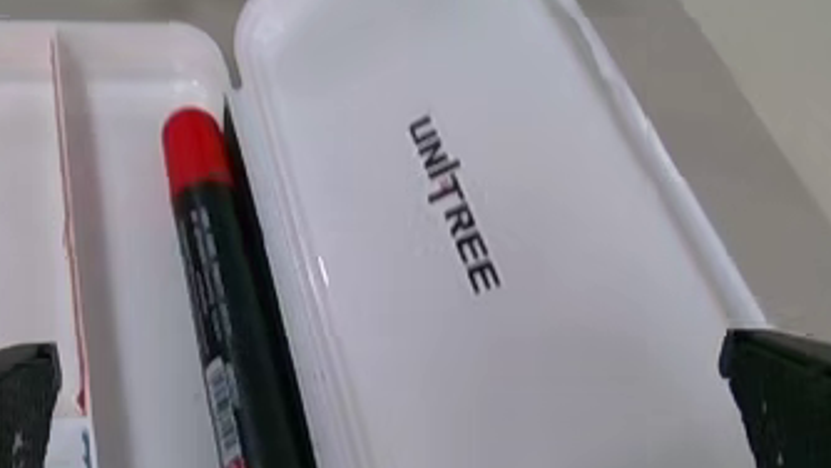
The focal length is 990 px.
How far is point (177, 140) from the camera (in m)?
0.267
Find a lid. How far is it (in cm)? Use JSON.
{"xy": [508, 282], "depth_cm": 20.7}
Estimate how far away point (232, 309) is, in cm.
23.1
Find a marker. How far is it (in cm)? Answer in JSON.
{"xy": [259, 456], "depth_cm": 21.0}
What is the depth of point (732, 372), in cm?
10.3
